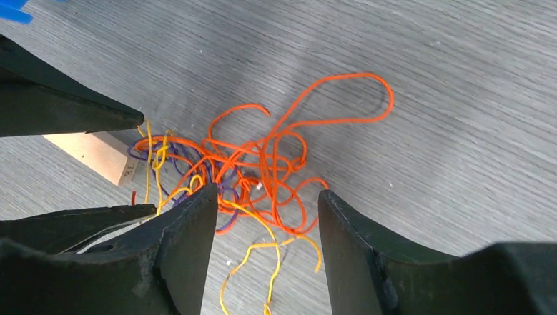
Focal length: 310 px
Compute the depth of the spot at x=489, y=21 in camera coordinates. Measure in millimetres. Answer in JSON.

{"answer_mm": 161}

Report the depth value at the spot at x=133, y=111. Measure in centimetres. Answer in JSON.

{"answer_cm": 17.5}

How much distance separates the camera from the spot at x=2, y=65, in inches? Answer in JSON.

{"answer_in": 4.4}

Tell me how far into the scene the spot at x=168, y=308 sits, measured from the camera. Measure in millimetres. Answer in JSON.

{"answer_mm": 82}

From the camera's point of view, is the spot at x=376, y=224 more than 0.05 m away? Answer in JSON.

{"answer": true}

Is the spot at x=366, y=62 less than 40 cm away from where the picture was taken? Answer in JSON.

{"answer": true}

